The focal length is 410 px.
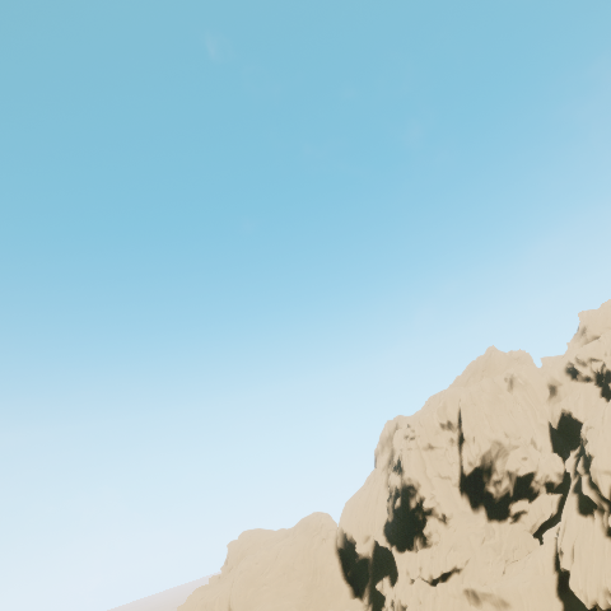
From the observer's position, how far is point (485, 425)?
56.7 meters

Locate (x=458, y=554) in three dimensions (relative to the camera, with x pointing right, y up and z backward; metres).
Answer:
(20.05, -31.98, -52.84)

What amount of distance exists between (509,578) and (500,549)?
6384mm

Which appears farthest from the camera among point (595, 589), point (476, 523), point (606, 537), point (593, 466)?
point (476, 523)

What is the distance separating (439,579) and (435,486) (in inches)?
416

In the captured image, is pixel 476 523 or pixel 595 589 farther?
pixel 476 523

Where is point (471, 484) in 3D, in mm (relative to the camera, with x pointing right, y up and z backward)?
(23608, -25054, -56967)

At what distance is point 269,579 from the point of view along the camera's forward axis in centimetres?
7714

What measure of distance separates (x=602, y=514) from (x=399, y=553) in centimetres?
2819

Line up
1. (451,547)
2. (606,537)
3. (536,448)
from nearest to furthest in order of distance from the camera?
(606,537) < (451,547) < (536,448)

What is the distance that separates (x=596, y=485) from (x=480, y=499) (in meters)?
16.4

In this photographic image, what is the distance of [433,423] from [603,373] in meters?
25.3

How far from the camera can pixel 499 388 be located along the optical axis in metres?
62.7

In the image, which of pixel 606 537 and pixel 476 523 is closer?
pixel 606 537

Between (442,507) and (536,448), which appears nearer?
(442,507)

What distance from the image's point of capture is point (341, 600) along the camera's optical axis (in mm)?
74657

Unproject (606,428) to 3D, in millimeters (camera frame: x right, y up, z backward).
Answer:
(36412, -14793, -47462)

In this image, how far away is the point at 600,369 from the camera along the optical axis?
189 feet

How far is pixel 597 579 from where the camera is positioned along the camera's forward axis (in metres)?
39.7

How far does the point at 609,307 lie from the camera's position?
7070 cm

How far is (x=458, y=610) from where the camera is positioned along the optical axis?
1907 inches

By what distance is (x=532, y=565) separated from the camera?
160ft

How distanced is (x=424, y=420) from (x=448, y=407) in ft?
13.3
